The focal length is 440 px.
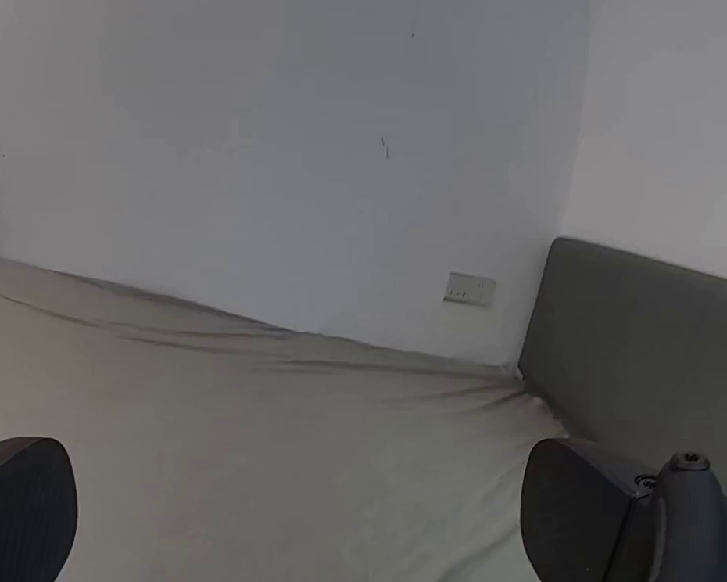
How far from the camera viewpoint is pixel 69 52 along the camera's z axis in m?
1.144

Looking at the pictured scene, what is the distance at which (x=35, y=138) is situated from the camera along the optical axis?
1202mm

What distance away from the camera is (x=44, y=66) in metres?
1.140

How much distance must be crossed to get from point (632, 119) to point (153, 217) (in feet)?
5.109

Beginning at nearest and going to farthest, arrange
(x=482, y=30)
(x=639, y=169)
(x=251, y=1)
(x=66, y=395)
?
1. (x=66, y=395)
2. (x=639, y=169)
3. (x=251, y=1)
4. (x=482, y=30)

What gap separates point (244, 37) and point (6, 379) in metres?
1.194

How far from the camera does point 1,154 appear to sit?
1194 millimetres

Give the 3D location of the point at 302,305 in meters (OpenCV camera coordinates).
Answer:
(-0.202, 0.049, 1.456)

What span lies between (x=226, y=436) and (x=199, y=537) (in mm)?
271

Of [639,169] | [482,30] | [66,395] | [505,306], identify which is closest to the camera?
[66,395]

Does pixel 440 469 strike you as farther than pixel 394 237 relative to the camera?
No

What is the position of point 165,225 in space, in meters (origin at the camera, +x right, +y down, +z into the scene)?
(-0.647, -0.207, 1.339)

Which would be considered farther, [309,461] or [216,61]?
[216,61]

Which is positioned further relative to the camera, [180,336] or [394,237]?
[394,237]

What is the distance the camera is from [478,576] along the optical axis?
596 millimetres

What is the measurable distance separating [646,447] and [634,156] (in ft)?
2.622

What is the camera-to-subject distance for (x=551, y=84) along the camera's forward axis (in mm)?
1370

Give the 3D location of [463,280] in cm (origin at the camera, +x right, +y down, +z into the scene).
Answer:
(34.4, -3.2, 149.8)

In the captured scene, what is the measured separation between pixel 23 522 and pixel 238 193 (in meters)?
1.369

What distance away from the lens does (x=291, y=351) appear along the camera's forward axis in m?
1.290

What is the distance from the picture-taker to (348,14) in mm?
1242

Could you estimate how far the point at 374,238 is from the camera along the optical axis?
142.9 centimetres

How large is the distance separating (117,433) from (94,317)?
0.533 m
